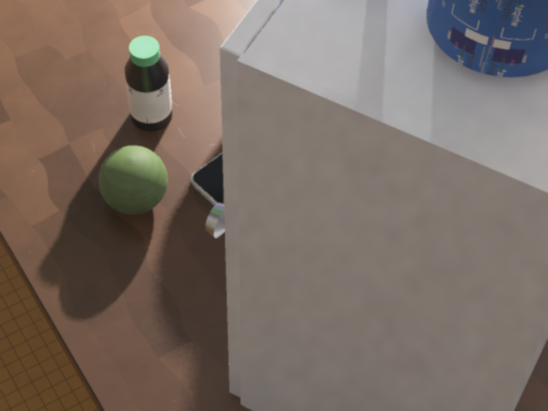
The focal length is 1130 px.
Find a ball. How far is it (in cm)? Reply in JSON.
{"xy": [133, 180], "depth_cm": 111.5}
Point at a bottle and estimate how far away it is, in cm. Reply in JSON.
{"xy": [148, 86], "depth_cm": 116.7}
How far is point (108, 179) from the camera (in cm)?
112.2
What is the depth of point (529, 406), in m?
1.05
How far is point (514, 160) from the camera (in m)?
0.62
